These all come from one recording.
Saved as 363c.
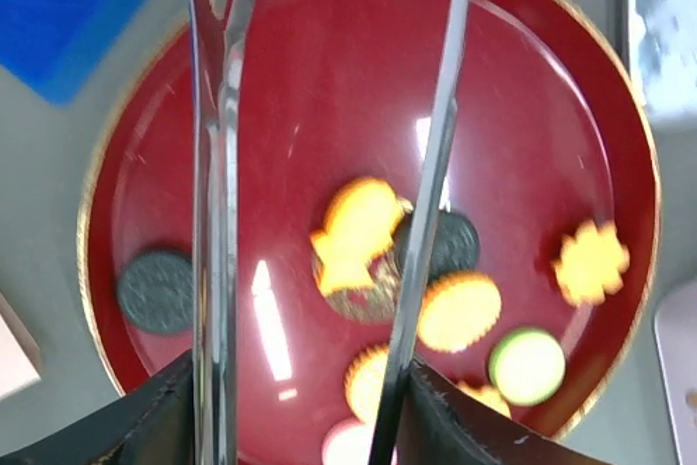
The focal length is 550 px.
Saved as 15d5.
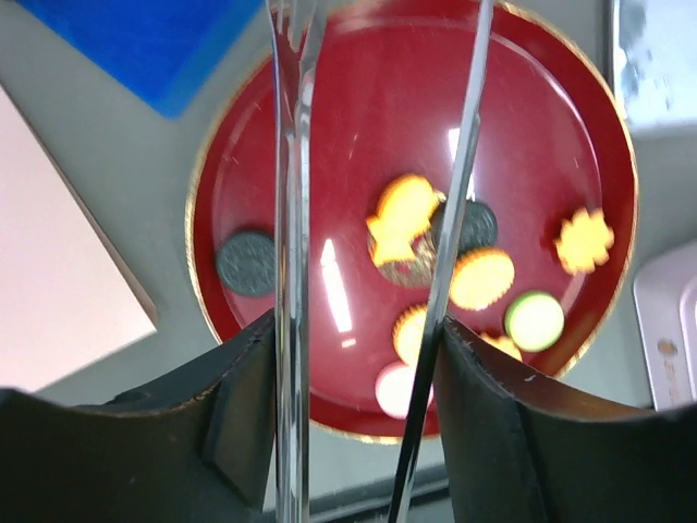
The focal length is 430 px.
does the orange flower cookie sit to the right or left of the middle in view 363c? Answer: right
